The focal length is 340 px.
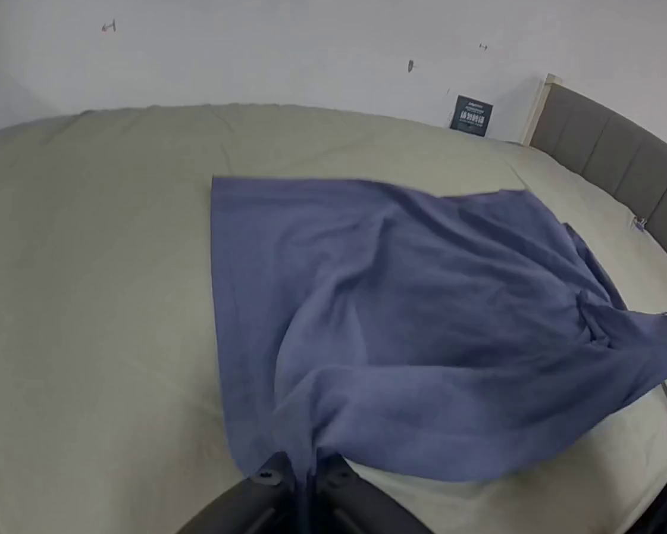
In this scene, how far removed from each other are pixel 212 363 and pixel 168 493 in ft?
0.35

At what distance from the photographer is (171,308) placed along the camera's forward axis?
0.28m

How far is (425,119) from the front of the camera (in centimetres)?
119.5

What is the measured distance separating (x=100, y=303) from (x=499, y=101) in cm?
147.1

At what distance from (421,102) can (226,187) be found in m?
0.98

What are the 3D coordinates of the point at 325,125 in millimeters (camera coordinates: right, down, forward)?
(-17, -354, 802)

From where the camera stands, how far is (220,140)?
0.62 metres

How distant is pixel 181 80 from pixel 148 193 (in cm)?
72.1

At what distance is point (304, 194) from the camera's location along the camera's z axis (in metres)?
0.43

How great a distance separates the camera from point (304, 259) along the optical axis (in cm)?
33.5

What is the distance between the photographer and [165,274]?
1.012 feet

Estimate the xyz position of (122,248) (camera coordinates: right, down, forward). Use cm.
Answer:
(-23.3, -2.6, 32.9)

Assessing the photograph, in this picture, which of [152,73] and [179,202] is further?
[152,73]

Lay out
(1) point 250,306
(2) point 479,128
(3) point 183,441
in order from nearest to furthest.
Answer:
1. (3) point 183,441
2. (1) point 250,306
3. (2) point 479,128

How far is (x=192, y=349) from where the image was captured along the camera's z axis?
25.0 centimetres

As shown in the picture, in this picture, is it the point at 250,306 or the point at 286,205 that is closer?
the point at 250,306

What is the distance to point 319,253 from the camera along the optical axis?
0.34 meters

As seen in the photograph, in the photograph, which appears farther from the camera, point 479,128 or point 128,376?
point 479,128

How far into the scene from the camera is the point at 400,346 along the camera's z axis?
0.27 meters

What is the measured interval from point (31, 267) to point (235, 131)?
1.646 feet

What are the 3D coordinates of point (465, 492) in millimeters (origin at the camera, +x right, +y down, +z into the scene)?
(99, 158, 195)

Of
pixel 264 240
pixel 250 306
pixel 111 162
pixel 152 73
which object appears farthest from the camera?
pixel 152 73

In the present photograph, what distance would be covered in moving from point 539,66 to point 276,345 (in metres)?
1.54
